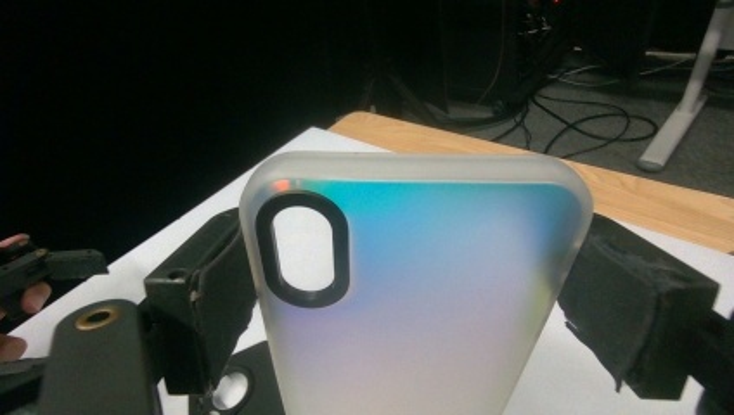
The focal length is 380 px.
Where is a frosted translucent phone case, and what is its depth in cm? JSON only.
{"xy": [459, 229], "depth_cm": 7.2}
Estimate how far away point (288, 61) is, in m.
1.242
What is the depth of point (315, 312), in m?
0.082
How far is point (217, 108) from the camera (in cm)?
105.7
